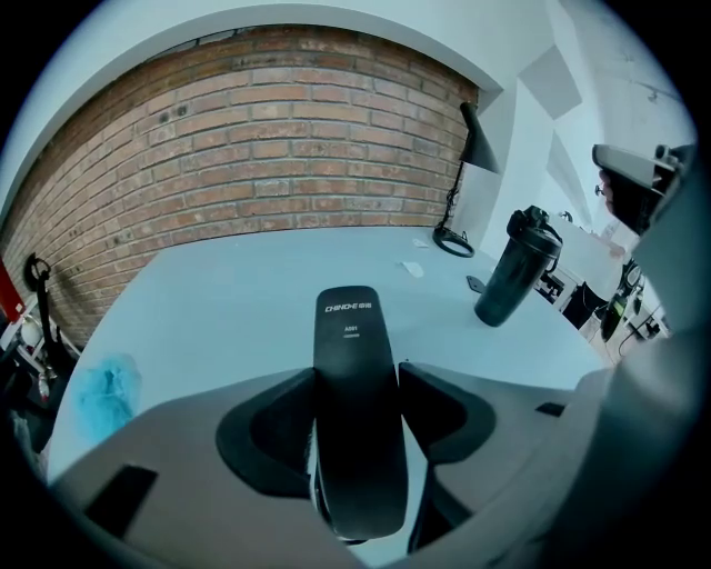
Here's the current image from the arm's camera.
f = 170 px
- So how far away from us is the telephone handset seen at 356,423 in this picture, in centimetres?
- Estimated at 7.5 centimetres.
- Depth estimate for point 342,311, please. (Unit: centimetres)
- Around 10.6 centimetres.
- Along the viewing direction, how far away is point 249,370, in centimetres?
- Point 249,370 sits about 18.1 centimetres away.
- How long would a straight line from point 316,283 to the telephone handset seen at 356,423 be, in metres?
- Estimated: 0.277 metres.
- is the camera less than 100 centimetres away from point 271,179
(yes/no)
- Yes
